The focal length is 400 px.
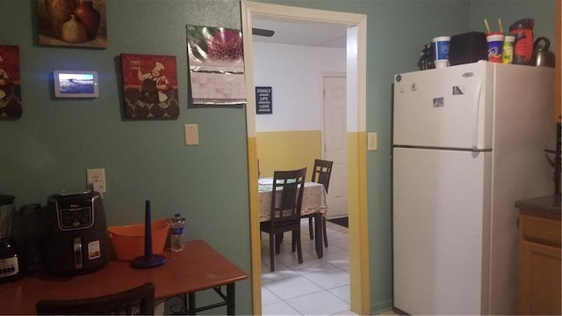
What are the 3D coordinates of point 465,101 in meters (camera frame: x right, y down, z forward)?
(0.99, -0.30, 2.15)

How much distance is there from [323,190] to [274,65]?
199cm

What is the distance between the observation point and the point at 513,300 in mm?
2289

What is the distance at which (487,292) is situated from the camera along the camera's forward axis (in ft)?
7.16

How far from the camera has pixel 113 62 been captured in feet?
6.44

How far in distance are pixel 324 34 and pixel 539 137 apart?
2798 mm

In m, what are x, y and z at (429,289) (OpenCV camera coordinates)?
(0.91, 0.80, 2.46)

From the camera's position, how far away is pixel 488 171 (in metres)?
2.11

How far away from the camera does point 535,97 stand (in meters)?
2.26

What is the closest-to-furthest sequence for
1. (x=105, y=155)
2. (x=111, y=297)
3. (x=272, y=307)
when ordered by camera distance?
(x=111, y=297) → (x=105, y=155) → (x=272, y=307)

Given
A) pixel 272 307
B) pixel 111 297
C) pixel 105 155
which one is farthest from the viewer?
pixel 272 307

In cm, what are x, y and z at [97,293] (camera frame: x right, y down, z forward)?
(-69, 50, 150)

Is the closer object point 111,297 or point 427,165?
point 111,297

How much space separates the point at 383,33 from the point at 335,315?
1.89 m

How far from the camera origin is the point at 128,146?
79.4 inches

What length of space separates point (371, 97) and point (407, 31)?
0.53 m

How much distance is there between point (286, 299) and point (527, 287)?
1565 millimetres

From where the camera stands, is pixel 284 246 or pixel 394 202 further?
pixel 284 246

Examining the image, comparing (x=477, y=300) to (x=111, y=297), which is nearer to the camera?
(x=111, y=297)

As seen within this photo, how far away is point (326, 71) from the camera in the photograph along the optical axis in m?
5.46

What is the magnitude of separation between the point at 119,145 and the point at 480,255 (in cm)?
196

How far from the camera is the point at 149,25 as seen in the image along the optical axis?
2.03m

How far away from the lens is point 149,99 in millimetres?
2020
